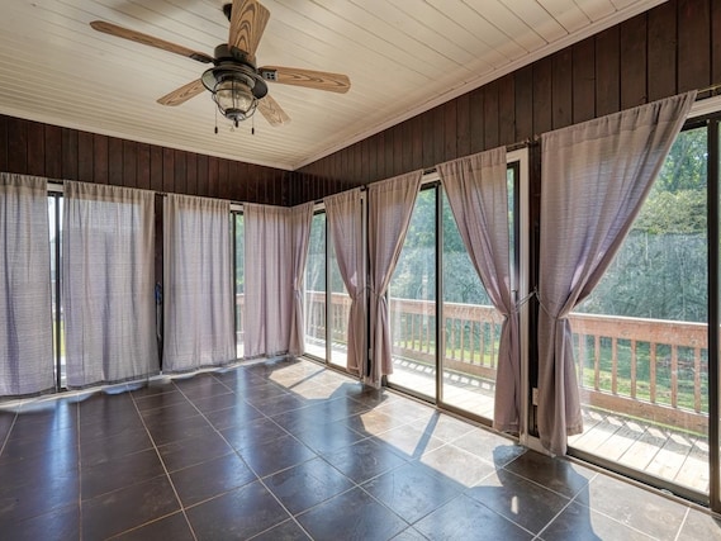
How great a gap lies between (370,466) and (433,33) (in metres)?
2.91

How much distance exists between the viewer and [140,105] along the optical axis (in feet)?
11.3

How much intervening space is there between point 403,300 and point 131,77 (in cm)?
312

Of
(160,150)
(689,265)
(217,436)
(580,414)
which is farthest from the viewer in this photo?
(160,150)

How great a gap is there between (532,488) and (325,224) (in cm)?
374

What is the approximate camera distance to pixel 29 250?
3594mm

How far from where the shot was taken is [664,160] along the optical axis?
199 centimetres

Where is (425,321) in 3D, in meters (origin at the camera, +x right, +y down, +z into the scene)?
(0.66, 0.51, 3.69)

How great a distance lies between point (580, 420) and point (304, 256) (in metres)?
3.73

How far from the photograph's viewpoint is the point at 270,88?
309 centimetres

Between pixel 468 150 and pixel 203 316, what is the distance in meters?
3.66

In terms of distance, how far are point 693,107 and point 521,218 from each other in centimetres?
108

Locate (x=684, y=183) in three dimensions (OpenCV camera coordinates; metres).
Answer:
(1.85, -0.50, 2.05)

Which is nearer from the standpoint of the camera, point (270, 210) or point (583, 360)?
point (583, 360)

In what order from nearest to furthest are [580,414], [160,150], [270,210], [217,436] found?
[580,414], [217,436], [160,150], [270,210]

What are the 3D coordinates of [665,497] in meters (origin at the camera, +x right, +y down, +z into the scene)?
(1.74, 1.29, 2.05)

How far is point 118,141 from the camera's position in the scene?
412 centimetres

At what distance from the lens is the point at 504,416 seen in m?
2.71

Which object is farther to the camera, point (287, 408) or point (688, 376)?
point (287, 408)

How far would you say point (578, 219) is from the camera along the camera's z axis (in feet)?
7.56

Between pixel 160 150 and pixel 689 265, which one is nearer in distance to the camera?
pixel 689 265

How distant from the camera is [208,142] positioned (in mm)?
4462

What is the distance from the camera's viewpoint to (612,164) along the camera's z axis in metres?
2.17
